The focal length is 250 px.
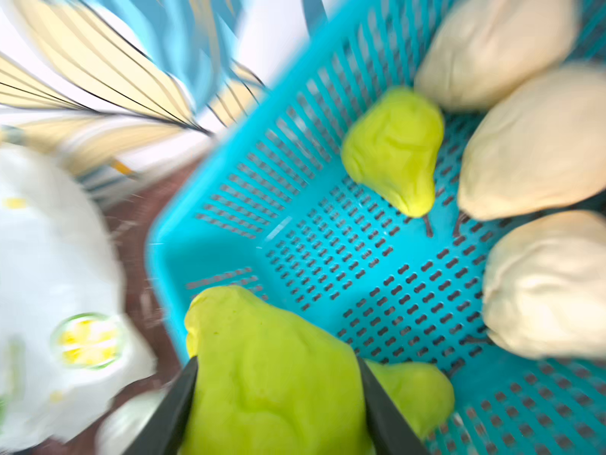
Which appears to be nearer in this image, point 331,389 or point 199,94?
point 331,389

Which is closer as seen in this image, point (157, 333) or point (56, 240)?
point (56, 240)

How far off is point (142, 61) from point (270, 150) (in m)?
0.165

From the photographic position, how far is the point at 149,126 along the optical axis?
0.310 metres

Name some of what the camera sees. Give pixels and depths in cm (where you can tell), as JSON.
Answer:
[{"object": "teal basket", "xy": [330, 252], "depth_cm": 25.6}, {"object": "green pear", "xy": [270, 394]}]

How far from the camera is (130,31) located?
20.7 centimetres

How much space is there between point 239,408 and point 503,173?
192mm

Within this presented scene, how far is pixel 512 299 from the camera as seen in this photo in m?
0.166

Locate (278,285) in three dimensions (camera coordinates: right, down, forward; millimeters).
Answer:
(-28, 57, 270)

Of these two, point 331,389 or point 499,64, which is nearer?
point 331,389

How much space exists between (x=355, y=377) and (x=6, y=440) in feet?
1.671

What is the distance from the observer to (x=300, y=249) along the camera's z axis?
27.0 centimetres

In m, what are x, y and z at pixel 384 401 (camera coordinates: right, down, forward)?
(0.023, 0.048, 0.079)

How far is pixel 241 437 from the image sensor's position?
0.219 feet

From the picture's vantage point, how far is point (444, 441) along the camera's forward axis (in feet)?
0.616

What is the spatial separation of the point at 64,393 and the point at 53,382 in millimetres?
18

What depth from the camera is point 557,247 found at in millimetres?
157

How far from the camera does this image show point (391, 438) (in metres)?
0.070
